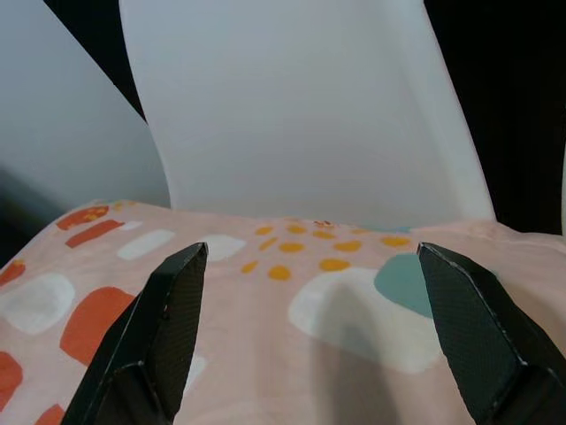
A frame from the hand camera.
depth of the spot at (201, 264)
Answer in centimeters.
11 centimeters
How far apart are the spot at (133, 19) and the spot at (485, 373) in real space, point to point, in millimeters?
431 millimeters
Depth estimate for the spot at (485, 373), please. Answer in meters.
0.08 meters
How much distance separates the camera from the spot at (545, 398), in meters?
0.07 meters
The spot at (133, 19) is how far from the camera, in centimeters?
38 centimeters
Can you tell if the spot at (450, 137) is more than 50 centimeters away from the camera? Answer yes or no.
no
